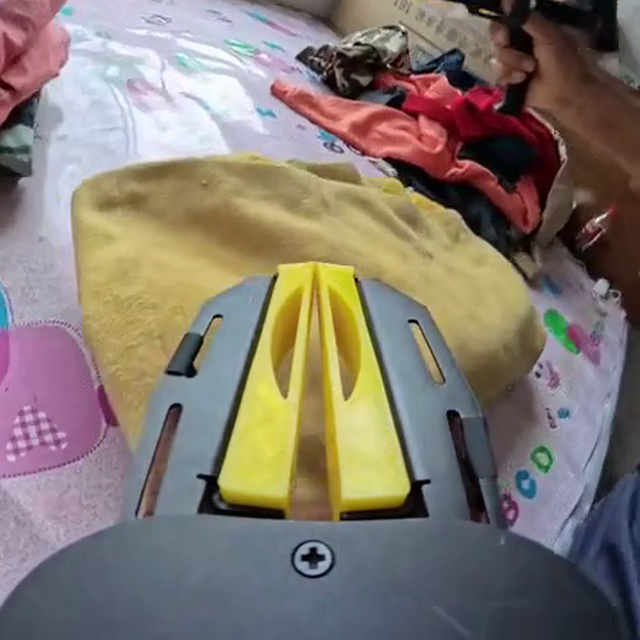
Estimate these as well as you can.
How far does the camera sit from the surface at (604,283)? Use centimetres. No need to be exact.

I'd estimate 115 cm.

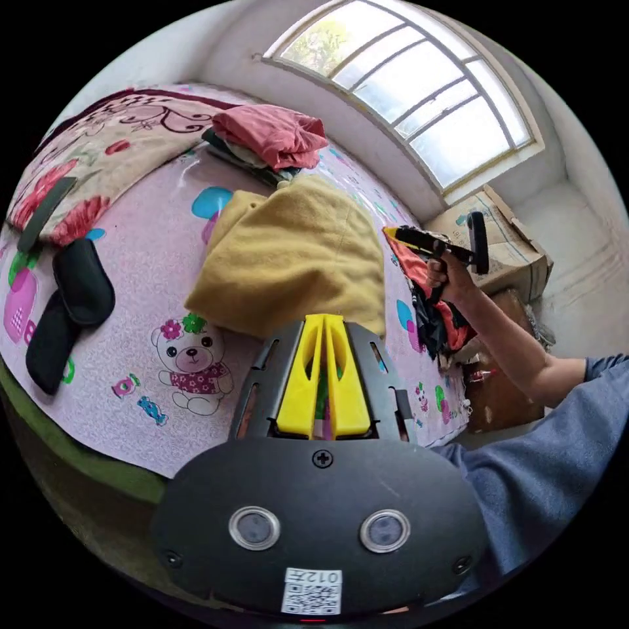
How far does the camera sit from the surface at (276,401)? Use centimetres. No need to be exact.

I'd estimate 7 cm.

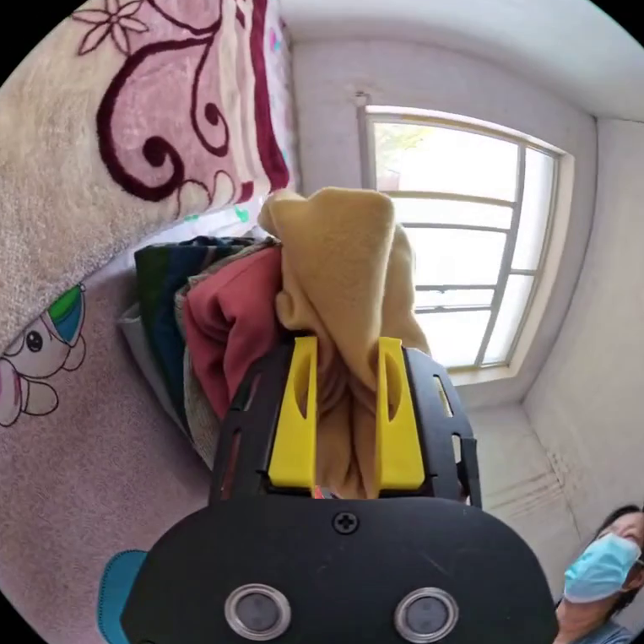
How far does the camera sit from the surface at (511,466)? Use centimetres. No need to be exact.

I'd estimate 181 cm.

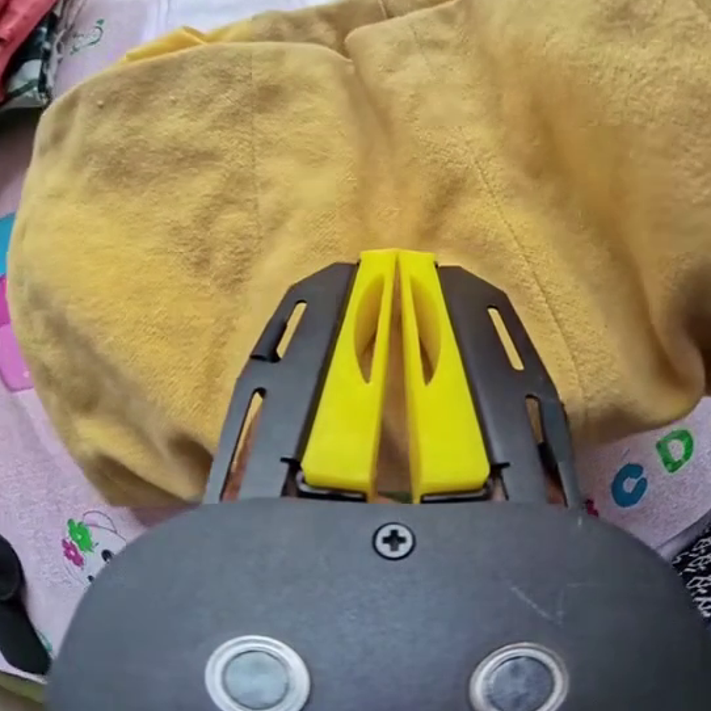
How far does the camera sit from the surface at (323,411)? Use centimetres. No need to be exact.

I'd estimate 8 cm.

